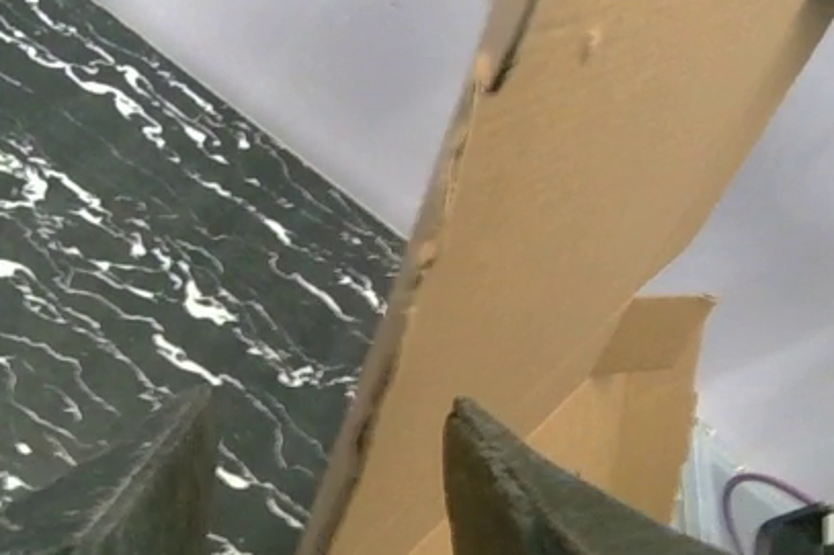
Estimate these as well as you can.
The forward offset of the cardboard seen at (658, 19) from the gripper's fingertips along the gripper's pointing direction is 0.07 m.
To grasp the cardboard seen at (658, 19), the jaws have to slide right.
